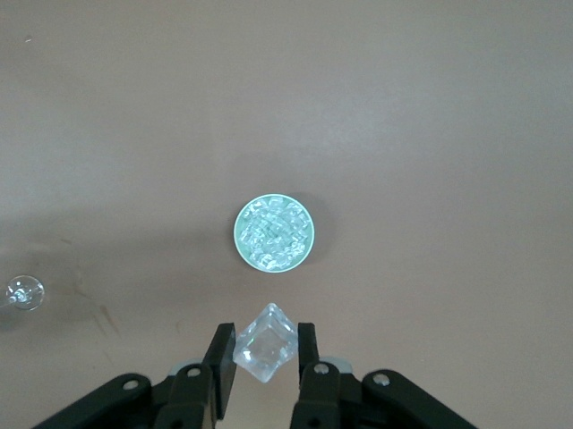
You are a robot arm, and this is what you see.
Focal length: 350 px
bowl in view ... Yes
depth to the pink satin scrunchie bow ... No pink satin scrunchie bow in this image
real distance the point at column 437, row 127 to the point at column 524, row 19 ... 22.5 centimetres
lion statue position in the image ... Lion statue not found
